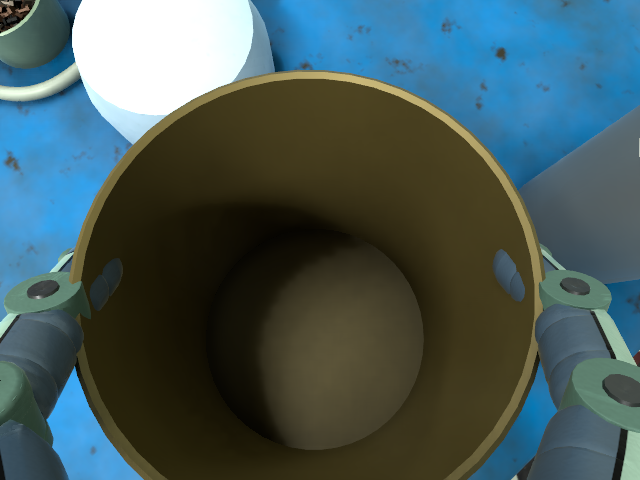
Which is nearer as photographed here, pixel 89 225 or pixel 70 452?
pixel 89 225

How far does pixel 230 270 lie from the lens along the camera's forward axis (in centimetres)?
16.9

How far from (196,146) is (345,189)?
5.1cm

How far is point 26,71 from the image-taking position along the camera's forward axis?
0.905 feet

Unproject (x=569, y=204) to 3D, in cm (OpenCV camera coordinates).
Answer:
(10.4, -1.5, 19.2)

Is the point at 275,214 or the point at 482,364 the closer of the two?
the point at 482,364

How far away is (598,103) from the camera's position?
27.1 cm

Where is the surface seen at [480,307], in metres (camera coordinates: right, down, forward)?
(0.036, 0.015, 0.103)

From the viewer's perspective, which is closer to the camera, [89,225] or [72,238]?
[89,225]

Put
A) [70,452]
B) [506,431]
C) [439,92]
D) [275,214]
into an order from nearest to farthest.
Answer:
[506,431]
[275,214]
[70,452]
[439,92]

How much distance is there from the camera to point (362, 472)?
0.099 meters

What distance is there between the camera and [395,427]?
0.133 m

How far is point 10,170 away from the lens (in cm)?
26.5

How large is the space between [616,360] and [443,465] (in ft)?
0.101

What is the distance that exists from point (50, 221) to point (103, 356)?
0.704 feet

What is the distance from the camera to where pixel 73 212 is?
26.0cm

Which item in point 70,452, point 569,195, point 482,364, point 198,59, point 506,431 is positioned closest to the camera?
point 506,431

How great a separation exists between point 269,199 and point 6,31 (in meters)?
0.203

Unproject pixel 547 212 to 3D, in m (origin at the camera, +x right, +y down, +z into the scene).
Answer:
(0.104, -0.013, 0.211)

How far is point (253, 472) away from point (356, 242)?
0.304ft

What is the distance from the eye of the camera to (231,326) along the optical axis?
0.533 ft

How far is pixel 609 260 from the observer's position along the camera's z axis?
7.38 inches

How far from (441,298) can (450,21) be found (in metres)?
0.213
